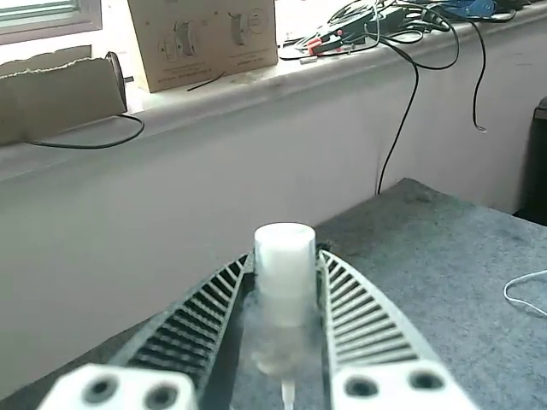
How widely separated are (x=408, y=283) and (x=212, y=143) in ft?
1.017

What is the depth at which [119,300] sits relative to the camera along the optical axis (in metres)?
0.469

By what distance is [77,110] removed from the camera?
33.0 centimetres

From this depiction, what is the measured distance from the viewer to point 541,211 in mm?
1121

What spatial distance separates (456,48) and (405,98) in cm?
13.8

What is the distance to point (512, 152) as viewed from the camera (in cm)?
100.4

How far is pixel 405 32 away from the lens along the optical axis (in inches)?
25.22

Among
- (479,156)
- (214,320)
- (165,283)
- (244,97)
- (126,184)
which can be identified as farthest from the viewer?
(479,156)

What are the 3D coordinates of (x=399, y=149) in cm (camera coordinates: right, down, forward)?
(23.3, -10.1, 71.4)

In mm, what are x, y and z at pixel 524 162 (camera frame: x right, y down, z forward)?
(695, -115, 1073)

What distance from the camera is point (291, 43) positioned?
0.655m

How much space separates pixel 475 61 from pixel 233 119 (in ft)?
1.816

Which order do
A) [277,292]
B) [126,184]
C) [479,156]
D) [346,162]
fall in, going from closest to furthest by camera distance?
[277,292]
[126,184]
[346,162]
[479,156]

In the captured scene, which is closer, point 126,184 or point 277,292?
point 277,292

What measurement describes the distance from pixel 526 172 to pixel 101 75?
3.838 feet

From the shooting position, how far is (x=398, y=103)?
67.7 centimetres

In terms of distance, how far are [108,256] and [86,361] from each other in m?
0.128

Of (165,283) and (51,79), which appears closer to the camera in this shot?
(51,79)

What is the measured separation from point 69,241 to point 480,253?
0.522 meters

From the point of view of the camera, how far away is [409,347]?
0.284ft

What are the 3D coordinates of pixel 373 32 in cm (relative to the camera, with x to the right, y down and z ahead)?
(15.6, -26.9, 60.4)

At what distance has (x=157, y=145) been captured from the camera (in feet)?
1.426

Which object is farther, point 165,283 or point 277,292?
point 165,283
